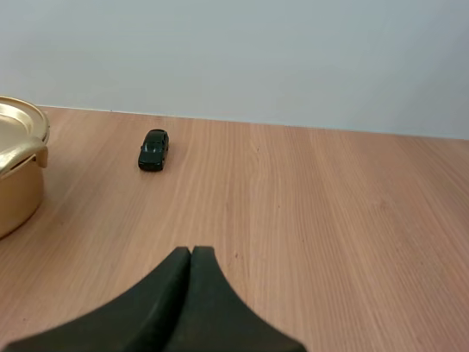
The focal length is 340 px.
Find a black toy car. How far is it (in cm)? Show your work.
Position in the image: (155, 145)
Opposite edges: (140, 146), (166, 153)
Apparent size = sqrt((166 - 140)**2 + (153 - 146)**2) = 27 px
Physical size ~ 3.0 cm
Distance from the camera = focal length * physical size / apparent size = 340 * 3.0 / 27 = 37.8 cm
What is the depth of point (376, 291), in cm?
26.3
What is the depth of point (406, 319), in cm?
24.3
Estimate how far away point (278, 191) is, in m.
0.360
